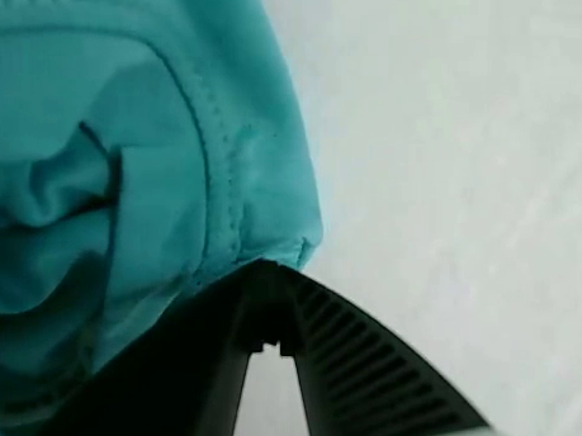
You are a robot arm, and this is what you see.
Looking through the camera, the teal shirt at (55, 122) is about 0.088 meters away.
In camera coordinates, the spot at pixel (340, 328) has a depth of 0.106 meters.
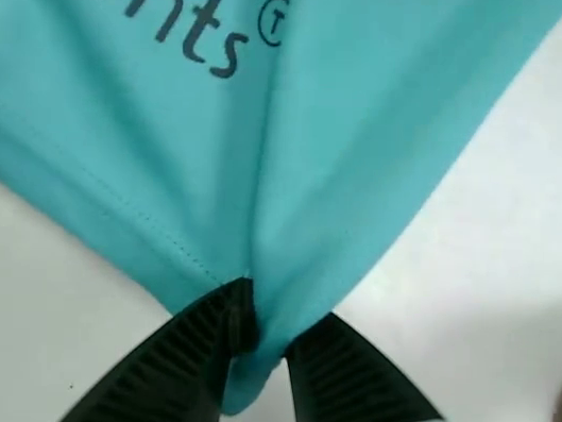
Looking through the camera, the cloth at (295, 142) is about 0.147 meters away.
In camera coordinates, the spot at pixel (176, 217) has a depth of 0.160 meters.
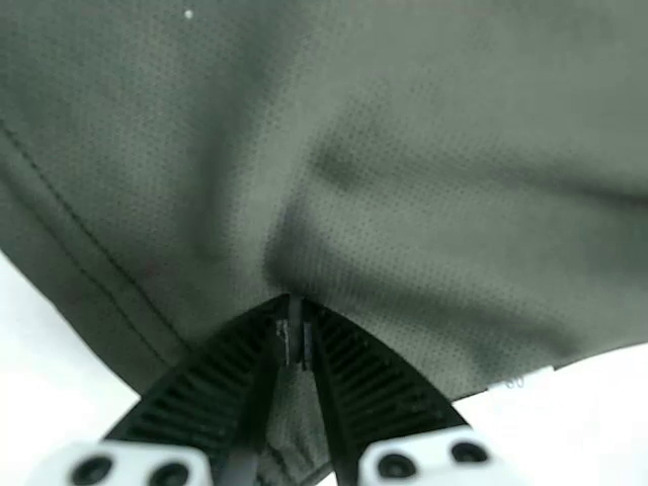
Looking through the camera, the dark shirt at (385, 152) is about 0.110 meters away.
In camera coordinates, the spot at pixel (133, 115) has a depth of 0.103 meters.
